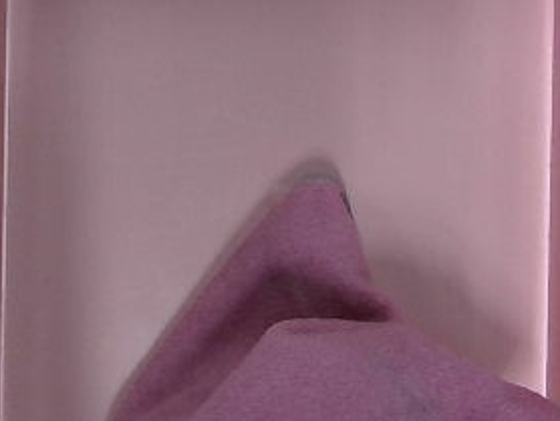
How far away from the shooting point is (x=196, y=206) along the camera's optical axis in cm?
38.0

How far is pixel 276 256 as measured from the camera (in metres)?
0.368

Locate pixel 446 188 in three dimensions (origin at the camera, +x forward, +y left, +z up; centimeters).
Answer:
(38.7, -6.8, 0.9)

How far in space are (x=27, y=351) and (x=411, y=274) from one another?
160 mm

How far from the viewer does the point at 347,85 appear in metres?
0.380

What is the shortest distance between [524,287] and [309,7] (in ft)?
0.477

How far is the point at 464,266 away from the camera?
39.1cm

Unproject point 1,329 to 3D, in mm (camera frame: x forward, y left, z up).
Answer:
(378, 113, -48)

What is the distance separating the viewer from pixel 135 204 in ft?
1.241

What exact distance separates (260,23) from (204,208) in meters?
0.079

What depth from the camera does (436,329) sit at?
39.3cm

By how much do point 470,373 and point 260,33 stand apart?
0.153 m

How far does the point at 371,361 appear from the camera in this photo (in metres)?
0.333

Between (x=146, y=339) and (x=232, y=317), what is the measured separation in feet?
0.128

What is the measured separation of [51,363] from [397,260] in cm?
14.7

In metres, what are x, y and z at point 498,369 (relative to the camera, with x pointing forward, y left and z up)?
(0.396, -0.089, -0.065)

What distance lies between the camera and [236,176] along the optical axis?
0.380 meters

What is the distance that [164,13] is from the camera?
0.371 meters
